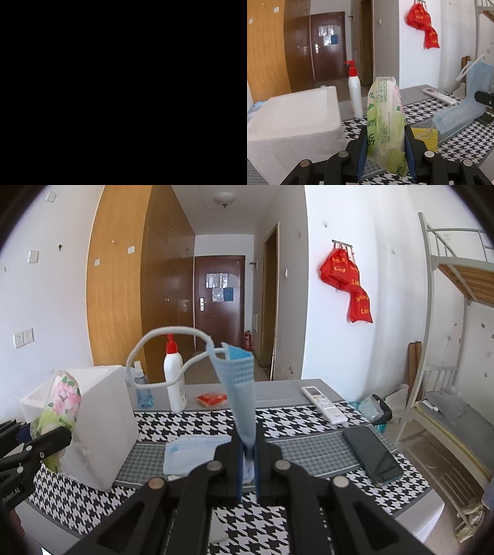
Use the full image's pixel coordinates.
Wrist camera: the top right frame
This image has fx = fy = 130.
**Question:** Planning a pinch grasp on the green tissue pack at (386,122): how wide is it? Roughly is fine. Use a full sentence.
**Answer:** Width-wise, the green tissue pack at (386,122) comes in at 3 centimeters.

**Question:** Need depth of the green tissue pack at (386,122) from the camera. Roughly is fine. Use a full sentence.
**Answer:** The depth of the green tissue pack at (386,122) is 10 centimeters.

